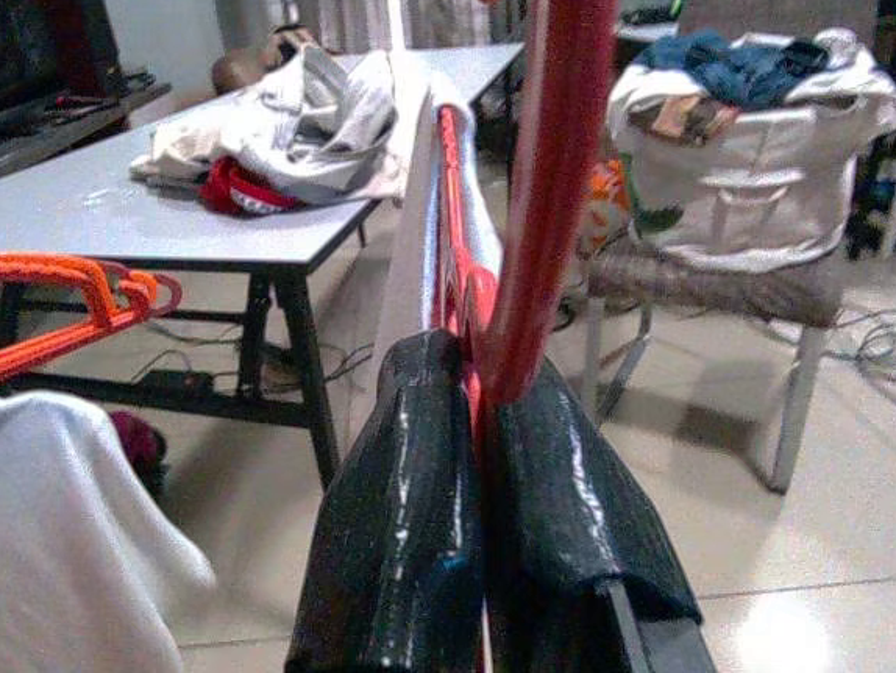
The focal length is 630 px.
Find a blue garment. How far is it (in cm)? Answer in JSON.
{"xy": [751, 75], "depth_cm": 91.6}
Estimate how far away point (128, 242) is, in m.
0.735
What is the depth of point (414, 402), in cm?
6.9
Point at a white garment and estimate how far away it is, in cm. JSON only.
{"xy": [754, 200], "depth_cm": 98.8}
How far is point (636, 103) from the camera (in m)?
0.991
